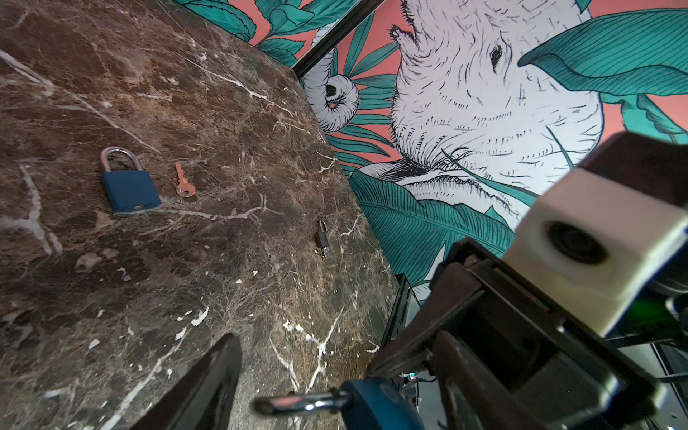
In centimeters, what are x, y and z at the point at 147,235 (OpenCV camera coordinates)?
(-18.6, 2.6, 23.7)

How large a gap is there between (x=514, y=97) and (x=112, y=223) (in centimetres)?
80.7

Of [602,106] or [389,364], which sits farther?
[602,106]

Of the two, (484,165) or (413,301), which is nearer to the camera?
(484,165)

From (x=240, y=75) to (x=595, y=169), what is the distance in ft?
1.820

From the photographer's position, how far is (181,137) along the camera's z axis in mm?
315

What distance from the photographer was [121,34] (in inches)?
12.00

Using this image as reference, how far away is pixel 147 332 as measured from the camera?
0.207 metres

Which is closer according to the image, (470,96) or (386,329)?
(386,329)

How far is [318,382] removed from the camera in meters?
0.334

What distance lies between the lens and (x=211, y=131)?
14.26 inches

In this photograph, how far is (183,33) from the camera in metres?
0.403

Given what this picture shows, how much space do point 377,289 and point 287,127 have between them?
42.6cm

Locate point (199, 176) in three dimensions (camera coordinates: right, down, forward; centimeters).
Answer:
(-17.9, -3.8, 31.4)

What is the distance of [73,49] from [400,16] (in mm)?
719

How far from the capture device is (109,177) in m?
0.220

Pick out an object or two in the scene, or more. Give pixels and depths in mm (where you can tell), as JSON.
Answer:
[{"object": "small dark padlock", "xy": [323, 238], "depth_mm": 473}, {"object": "shackle", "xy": [297, 404]}]

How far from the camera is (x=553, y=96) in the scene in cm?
57.9
